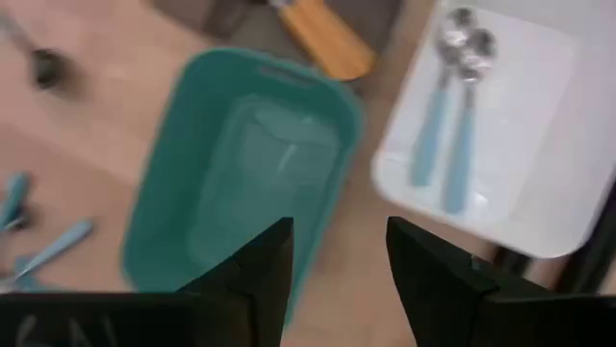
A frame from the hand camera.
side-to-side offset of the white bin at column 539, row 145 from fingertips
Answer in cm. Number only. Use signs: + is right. 18.7
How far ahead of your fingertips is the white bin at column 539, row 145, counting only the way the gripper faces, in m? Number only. 0.163
